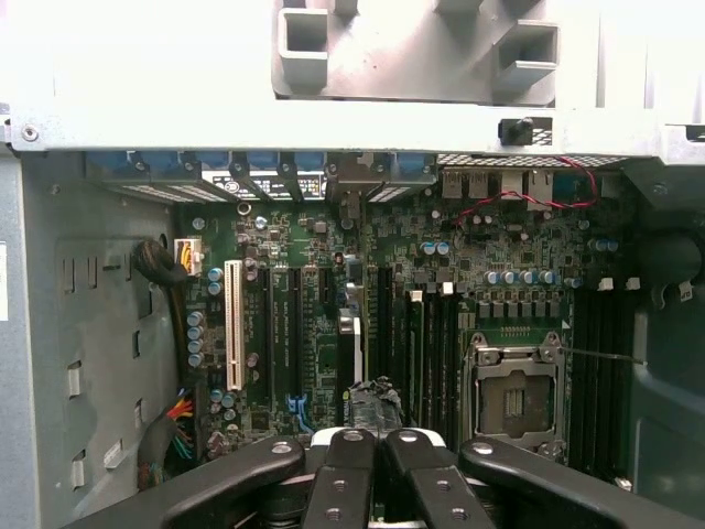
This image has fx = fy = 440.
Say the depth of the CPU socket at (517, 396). 12.3 inches.
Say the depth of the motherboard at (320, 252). 11.8 inches.
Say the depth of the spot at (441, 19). 12.2 inches.
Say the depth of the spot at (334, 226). 11.8 inches.
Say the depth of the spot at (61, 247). 6.6 inches.
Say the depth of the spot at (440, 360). 12.0 inches.
